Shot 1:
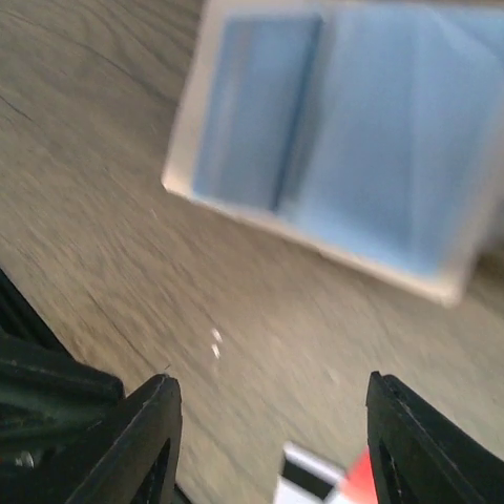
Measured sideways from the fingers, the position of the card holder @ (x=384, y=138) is 0.04 m to the right.
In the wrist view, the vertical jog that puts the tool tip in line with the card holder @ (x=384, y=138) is 0.04 m up.
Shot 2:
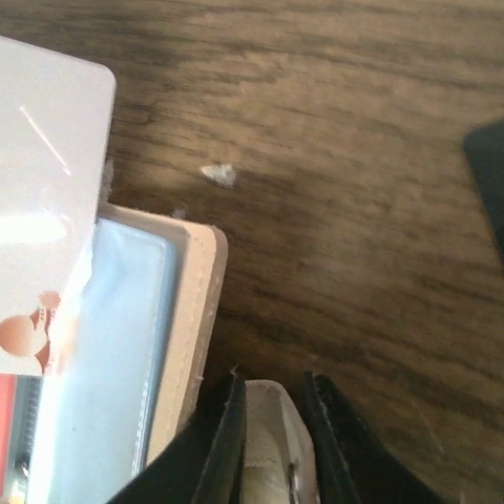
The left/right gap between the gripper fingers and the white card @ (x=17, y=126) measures 0.06 m to the left.
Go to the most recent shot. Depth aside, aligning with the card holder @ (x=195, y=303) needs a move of 0.02 m to the left and 0.03 m up.
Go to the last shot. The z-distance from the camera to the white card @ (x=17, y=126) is 0.09 m.
